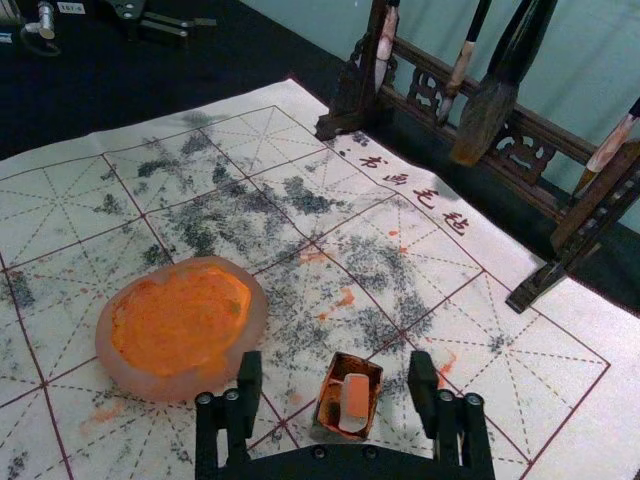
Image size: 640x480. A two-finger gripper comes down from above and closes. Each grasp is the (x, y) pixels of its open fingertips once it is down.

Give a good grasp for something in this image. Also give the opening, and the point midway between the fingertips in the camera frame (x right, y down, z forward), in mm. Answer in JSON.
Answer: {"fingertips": [[299, 393], [389, 428]], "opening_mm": 51, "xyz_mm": [14, 91, 210]}

